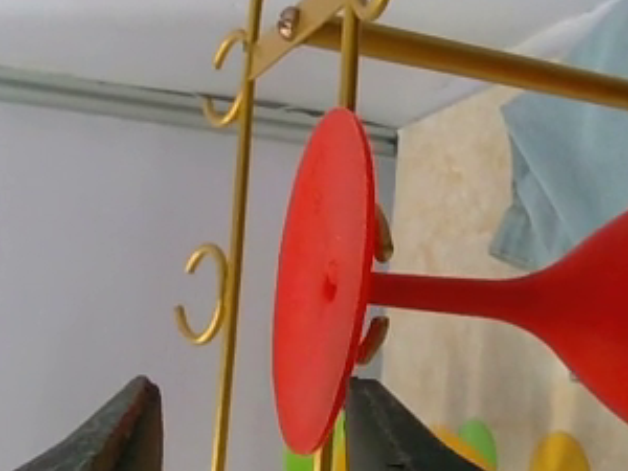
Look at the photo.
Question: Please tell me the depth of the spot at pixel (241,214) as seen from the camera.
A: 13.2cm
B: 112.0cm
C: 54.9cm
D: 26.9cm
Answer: D

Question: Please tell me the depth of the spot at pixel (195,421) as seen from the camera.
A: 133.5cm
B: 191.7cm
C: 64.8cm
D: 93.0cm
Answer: D

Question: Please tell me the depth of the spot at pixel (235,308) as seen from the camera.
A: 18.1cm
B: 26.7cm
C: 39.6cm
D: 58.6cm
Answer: B

